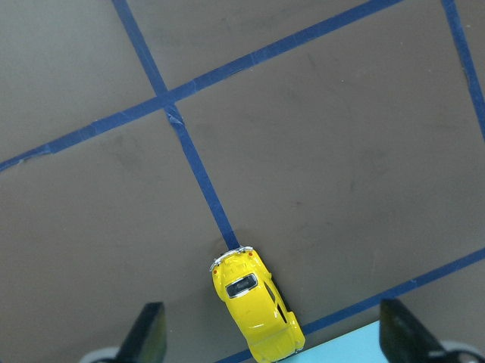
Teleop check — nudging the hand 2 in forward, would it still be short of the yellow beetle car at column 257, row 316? yes
